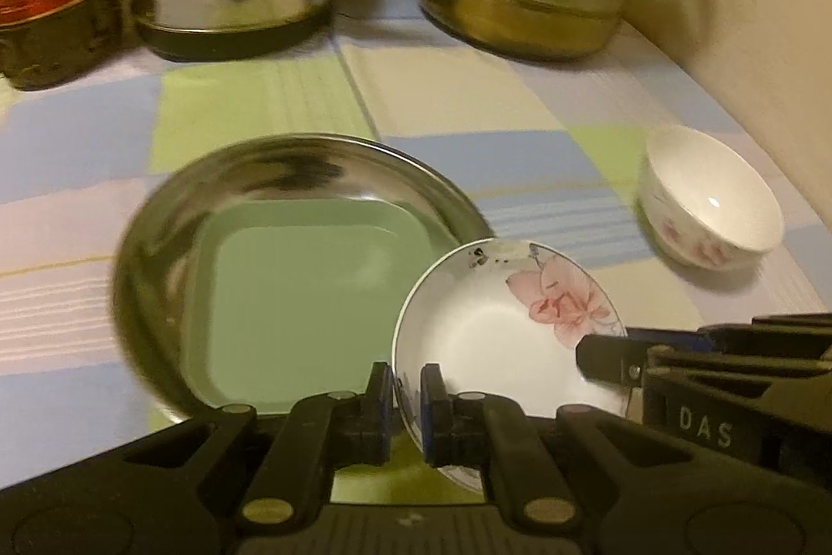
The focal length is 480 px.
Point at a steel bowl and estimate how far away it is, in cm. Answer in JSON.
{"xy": [305, 163], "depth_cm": 30.6}
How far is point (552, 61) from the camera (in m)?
0.489
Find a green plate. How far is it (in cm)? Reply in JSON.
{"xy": [298, 288], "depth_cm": 27.1}
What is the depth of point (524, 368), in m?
0.194
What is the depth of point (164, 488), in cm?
6.1
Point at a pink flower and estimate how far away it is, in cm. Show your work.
Pixel: (563, 297)
Opposite edges: (532, 319), (587, 275)
Span in the image = √((587 − 532)² + (319 − 275)²) = 70 px
Physical span ≈ 3.0 cm
Depth = focal length × physical span / span in the image = 480 × 3.0 / 70 = 20.6 cm
